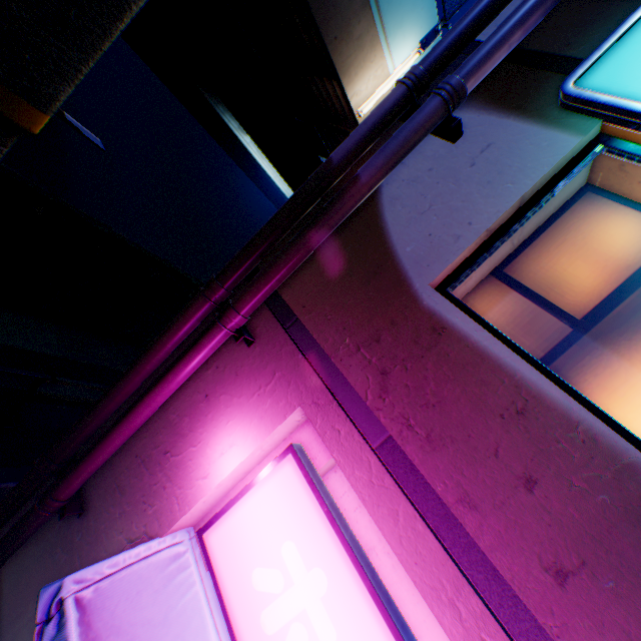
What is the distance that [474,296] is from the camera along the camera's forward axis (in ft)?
9.32

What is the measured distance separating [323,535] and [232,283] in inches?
85.3

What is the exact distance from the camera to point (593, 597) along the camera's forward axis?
59.0 inches

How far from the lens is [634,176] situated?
237 centimetres

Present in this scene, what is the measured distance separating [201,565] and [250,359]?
70.7 inches

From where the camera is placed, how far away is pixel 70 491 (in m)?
3.04

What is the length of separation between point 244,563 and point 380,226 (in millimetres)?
2880

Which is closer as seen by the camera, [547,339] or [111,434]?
[547,339]

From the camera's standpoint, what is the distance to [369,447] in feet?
7.22

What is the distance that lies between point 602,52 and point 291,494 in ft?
12.9

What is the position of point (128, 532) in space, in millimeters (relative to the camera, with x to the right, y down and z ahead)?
(-1743, 1925, 2912)

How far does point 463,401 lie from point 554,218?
192cm

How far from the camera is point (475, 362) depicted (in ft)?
6.82

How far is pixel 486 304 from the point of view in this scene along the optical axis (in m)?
2.77

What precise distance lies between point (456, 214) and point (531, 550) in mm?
2182

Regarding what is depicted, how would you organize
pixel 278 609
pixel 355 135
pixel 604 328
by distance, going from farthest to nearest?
pixel 355 135
pixel 604 328
pixel 278 609

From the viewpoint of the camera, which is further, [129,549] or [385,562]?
[129,549]

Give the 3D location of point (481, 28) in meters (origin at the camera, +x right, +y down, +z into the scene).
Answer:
(1.36, -2.46, 2.71)

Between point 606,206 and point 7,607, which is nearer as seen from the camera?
point 606,206

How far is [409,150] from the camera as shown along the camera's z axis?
8.55 ft

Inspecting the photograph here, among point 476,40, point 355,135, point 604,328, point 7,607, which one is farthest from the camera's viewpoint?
point 7,607

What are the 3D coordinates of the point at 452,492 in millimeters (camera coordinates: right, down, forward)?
(778, 1014, 1893)

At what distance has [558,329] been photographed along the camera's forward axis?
247 centimetres
